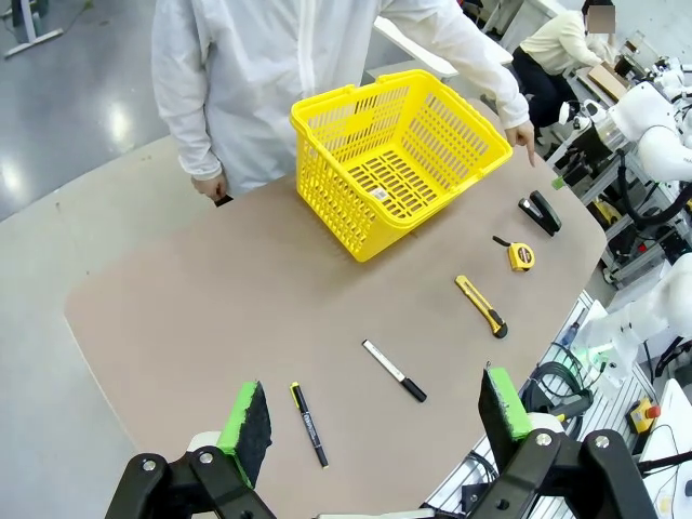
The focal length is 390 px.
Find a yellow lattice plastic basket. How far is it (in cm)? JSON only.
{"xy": [323, 185], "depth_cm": 60.4}
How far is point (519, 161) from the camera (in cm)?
98.2
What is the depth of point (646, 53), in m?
2.202
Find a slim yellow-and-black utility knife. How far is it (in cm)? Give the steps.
Position in the image: (480, 307)
Opposite edges: (460, 275), (504, 336)
Span in the image = √((504 - 460)² + (336 - 275)²) = 75 px
True span ≈ 14.3 cm
Depth = focal length × true span / span in the image = 390 × 14.3 / 75 = 74.4 cm
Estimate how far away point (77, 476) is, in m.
1.038
